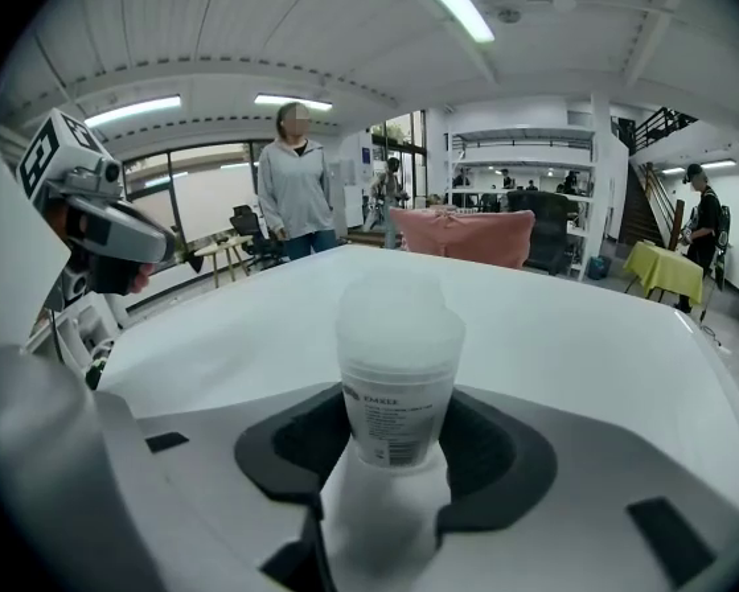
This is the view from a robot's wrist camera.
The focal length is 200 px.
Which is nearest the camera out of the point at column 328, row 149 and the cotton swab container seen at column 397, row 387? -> cotton swab container seen at column 397, row 387
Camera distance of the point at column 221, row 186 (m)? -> 3.46
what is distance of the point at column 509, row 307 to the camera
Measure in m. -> 0.21
